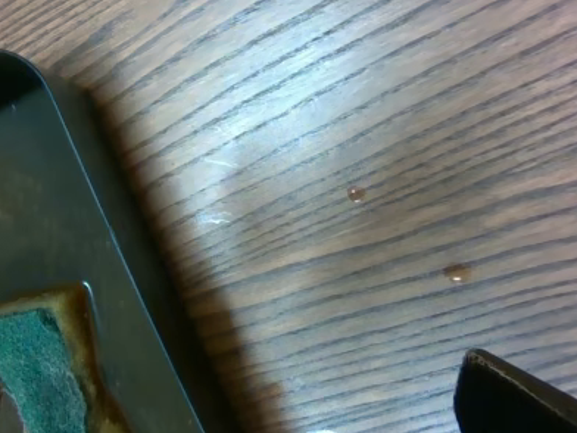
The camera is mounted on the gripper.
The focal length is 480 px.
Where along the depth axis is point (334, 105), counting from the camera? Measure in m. 0.186 meters.
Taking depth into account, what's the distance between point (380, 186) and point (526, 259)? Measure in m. 0.059 meters.
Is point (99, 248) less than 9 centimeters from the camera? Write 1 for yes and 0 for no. 0
